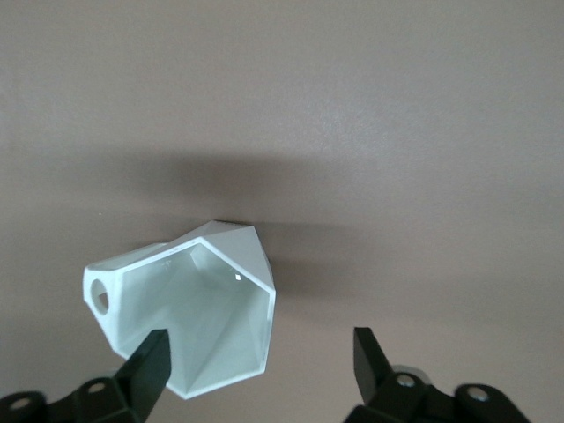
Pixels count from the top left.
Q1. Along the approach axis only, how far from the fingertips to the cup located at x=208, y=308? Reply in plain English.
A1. Depth-wise, along the approach, the cup located at x=208, y=308 lies in front of the fingers by 2.6in.

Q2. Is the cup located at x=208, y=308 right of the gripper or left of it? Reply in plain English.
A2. To reach the cup located at x=208, y=308, the hand has to go left.

